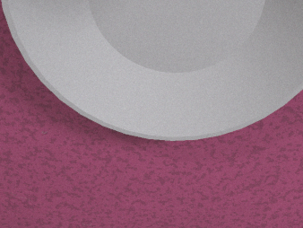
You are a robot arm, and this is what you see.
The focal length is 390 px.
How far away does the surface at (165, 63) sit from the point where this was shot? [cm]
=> 21.9 centimetres
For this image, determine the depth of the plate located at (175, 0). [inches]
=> 7.7 inches
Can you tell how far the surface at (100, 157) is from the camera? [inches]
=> 10.8 inches
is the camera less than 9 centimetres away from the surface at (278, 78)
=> No
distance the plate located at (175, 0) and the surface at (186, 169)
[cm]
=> 13.0 centimetres
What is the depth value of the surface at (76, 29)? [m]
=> 0.203 metres
